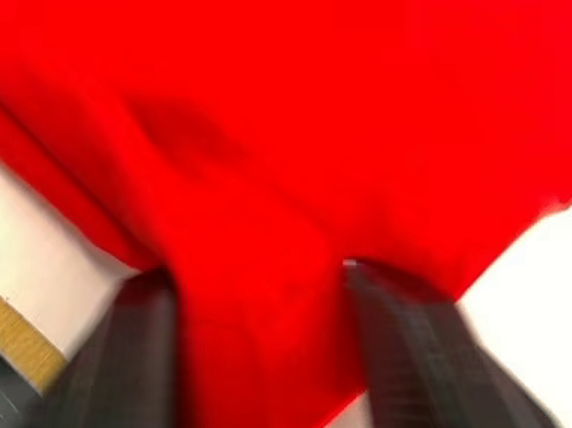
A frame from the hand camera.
[request] I need to know: is the point at [65, 365] nearer the camera than the point at [270, 347] is?
[reply] Yes
[request] Tell me if the point at [550, 186] is nearer to the camera than 0.059 m.
[reply] No
[request] I'm trying to tell which is farther from the camera, the point at [18, 302] or the point at [248, 342]. Use a full sentence.
[reply] Of the point at [18, 302] and the point at [248, 342], the more remote from the camera is the point at [18, 302].
[request] Could you estimate how far the point at [9, 297] is from the camera? (in m) Use a full sentence.
[reply] The scene depth at the point at [9, 297] is 0.117 m.
[request] What distance is the point at [337, 389] from the camera at? (in m) Use a full sentence.
[reply] From the viewpoint of this photo, the point at [337, 389] is 0.096 m away.
[request] Could you tell me how far apart the point at [270, 347] and the point at [337, 389] really are? (in m) Use a full sentence.
[reply] The point at [337, 389] lies at a distance from the point at [270, 347] of about 0.013 m.
